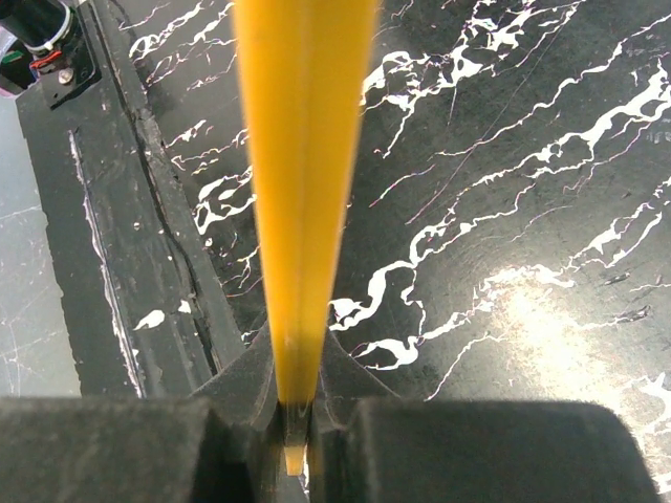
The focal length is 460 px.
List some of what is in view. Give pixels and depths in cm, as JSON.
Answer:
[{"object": "whiteboard", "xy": [306, 157], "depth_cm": 4.8}]

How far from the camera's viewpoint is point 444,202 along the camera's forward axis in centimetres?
31.8

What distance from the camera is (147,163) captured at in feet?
1.344

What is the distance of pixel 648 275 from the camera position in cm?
27.1

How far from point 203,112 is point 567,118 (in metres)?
0.290

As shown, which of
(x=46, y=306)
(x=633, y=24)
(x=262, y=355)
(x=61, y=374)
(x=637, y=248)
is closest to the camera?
(x=262, y=355)

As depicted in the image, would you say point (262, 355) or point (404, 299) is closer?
point (262, 355)

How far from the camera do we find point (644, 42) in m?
0.309

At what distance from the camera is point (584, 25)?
0.323 meters

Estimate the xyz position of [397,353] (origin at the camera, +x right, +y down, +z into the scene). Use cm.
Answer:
(4.0, 6.7, 29.9)

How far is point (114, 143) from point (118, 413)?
460mm

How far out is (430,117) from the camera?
0.338 metres

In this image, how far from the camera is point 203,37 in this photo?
1.417 feet

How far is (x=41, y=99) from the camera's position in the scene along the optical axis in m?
0.481

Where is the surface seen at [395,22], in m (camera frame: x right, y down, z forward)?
(0.048, -0.184, 0.370)

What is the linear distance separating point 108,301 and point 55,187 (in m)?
0.150

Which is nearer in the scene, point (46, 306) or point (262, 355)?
point (262, 355)

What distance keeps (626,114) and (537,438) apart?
33.1 centimetres
